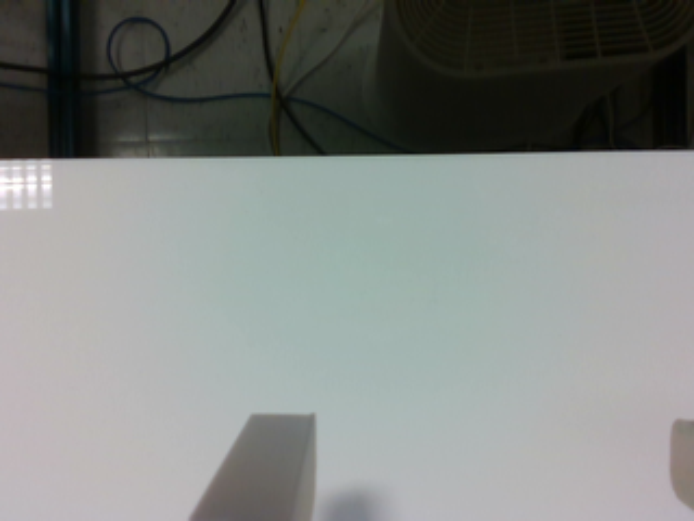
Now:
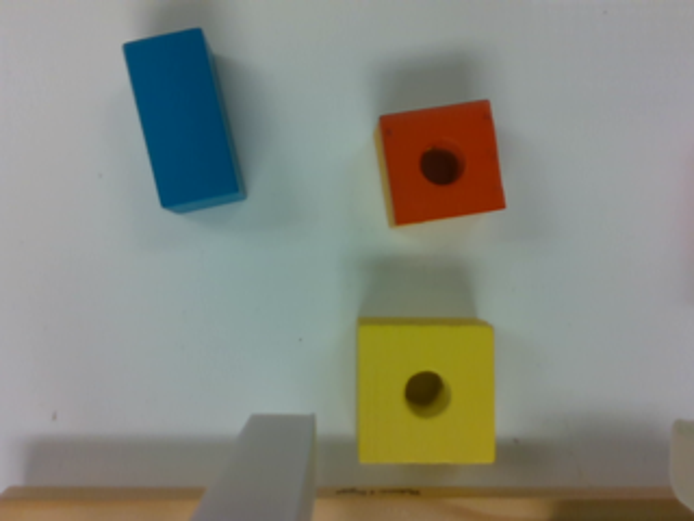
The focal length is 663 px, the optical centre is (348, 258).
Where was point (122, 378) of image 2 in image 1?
out of view
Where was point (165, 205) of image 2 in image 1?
out of view
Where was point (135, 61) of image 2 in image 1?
out of view
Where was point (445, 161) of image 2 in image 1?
out of view
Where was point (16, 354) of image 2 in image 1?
out of view
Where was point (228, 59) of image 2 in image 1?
out of view
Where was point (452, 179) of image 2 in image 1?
out of view
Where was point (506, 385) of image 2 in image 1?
out of view
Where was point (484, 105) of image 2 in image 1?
out of view
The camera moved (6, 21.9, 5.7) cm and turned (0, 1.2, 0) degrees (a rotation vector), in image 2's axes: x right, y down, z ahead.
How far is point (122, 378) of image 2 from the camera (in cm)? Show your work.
Match in image 1: out of view, so can't triangulate
Depth ≈ 26.9 cm
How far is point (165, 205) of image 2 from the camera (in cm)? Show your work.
Match in image 1: out of view, so can't triangulate
Depth ≈ 24.1 cm
